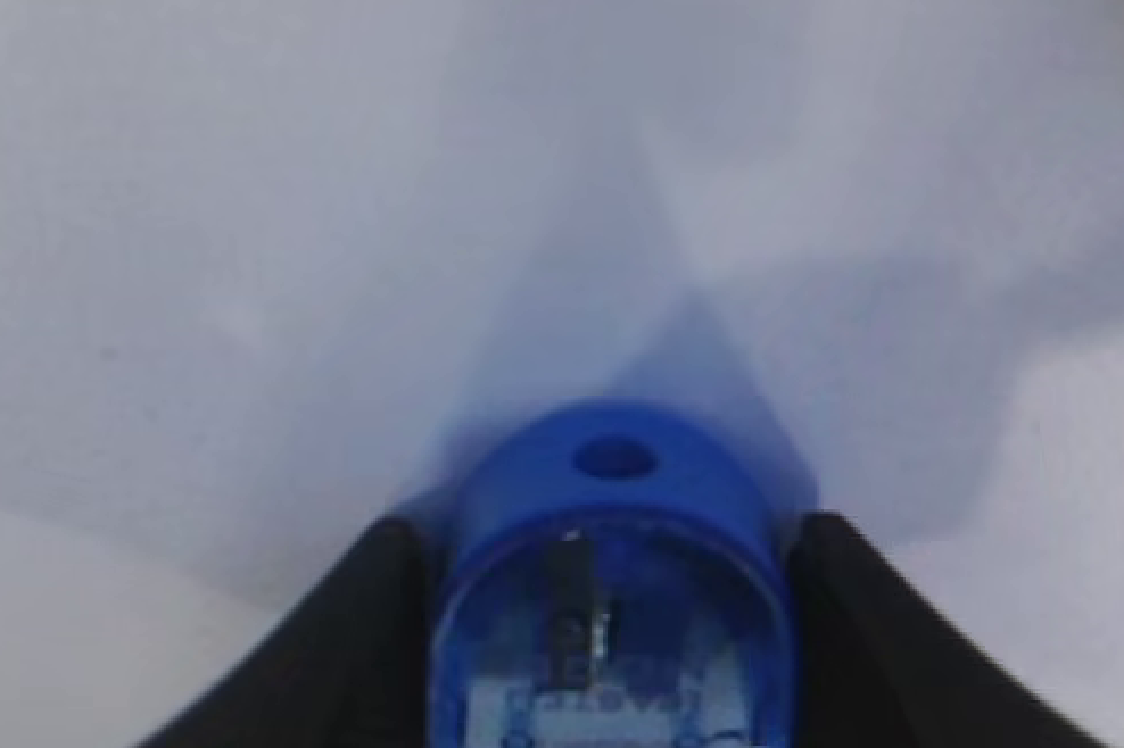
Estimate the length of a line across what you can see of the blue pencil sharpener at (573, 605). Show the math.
Physical span: about 3.2 cm
Edge pixels: (437, 605), (788, 605)
Span in pixels = 788 - 437 = 351 px
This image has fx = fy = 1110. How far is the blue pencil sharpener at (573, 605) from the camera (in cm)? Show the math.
Depth = focal length * physical span / span in pixels = 1110 * 3.2 / 351 = 10.1 cm
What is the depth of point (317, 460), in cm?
11.4
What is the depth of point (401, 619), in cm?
10.4
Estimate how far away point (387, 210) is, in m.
0.103
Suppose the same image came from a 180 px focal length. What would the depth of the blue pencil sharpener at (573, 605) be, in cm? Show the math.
Depth = focal length * physical span / span in pixels = 180 * 3.2 / 351 = 1.6 cm
